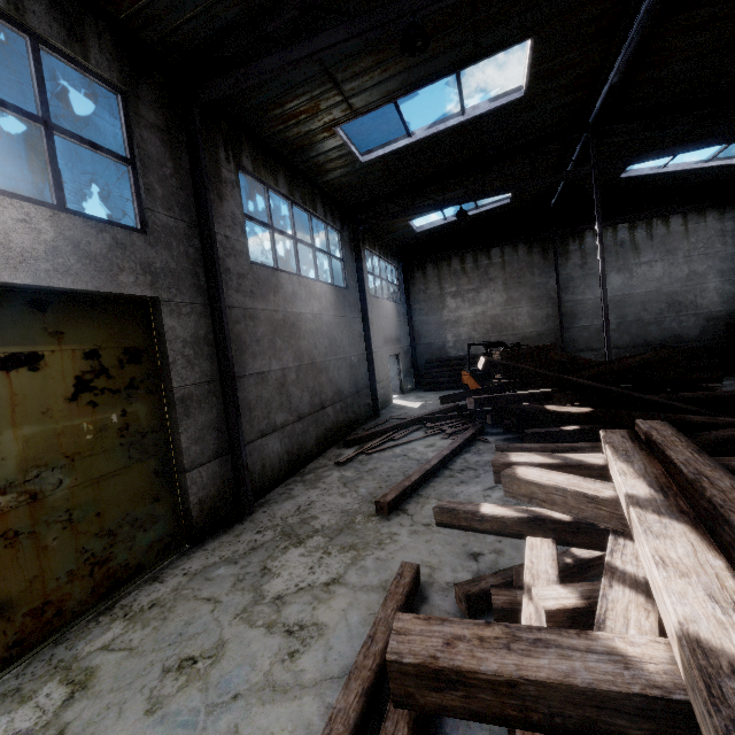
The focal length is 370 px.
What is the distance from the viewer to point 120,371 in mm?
5078

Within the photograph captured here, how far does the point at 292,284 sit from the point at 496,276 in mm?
14153

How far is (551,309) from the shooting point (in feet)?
63.1

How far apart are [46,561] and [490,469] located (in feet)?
23.1

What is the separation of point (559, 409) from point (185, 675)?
7.84 m

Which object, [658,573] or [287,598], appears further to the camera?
[287,598]

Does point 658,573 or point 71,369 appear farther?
point 71,369

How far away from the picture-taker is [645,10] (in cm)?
706

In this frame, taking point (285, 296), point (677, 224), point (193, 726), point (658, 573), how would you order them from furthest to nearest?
point (677, 224)
point (285, 296)
point (193, 726)
point (658, 573)

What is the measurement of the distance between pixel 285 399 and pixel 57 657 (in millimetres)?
5405

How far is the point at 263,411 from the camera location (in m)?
7.70

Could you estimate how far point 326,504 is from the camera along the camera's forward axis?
676cm

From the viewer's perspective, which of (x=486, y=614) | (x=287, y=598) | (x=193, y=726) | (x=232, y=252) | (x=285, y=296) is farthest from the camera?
(x=285, y=296)

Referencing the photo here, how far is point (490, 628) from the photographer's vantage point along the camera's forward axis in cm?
153

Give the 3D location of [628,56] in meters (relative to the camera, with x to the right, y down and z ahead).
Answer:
(5.79, -6.89, 8.15)

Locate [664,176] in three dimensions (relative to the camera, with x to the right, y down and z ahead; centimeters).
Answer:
(1234, -795, 1527)

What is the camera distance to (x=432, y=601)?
13.0ft

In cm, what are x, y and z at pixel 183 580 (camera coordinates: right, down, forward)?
(-245, 284, 489)

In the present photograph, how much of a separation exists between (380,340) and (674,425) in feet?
35.3

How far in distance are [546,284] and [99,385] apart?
19.8 metres

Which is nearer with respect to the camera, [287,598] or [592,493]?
[592,493]

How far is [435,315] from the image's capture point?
21.2 metres

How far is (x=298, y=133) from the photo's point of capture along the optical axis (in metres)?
8.73
